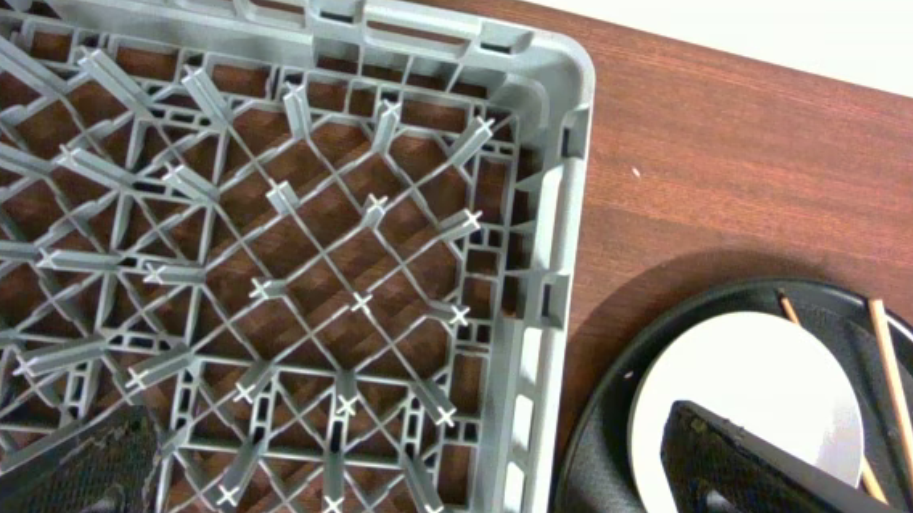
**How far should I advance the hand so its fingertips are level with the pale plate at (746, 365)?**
9.6 inches

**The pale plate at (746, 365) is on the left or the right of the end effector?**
right

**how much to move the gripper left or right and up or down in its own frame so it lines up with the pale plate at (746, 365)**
9.9 inches right and 7.1 inches down

